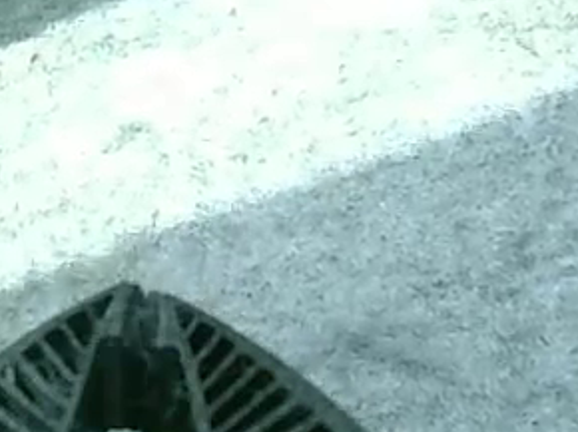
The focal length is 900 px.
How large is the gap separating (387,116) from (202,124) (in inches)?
2.24

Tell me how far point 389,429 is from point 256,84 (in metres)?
0.119

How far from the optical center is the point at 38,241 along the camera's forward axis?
0.258 m

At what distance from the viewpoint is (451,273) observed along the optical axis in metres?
0.240

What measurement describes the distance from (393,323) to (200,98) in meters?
0.099

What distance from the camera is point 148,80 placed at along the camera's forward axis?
0.292 meters

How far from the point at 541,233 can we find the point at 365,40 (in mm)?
88

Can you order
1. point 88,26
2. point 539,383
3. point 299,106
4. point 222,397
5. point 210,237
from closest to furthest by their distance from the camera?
point 222,397 → point 539,383 → point 210,237 → point 299,106 → point 88,26

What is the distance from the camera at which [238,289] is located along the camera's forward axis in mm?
243

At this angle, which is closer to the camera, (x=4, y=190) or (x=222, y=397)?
(x=222, y=397)

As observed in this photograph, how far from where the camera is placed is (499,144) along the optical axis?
10.35 inches

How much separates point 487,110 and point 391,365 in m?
0.087

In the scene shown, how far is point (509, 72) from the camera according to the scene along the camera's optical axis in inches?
10.98

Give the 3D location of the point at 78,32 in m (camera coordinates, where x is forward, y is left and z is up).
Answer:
(0.310, 0.075, 0.065)

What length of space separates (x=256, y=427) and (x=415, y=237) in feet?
0.495

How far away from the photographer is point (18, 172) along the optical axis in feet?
0.900

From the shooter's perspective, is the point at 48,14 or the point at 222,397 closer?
the point at 222,397

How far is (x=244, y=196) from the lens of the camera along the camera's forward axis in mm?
261

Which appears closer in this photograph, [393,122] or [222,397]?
[222,397]

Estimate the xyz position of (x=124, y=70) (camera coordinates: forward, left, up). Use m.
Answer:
(0.297, 0.055, 0.049)

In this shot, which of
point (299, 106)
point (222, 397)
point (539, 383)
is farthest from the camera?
point (299, 106)

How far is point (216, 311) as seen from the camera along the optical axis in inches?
9.42

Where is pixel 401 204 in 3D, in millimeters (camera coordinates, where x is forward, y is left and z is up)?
(254, -31, 3)
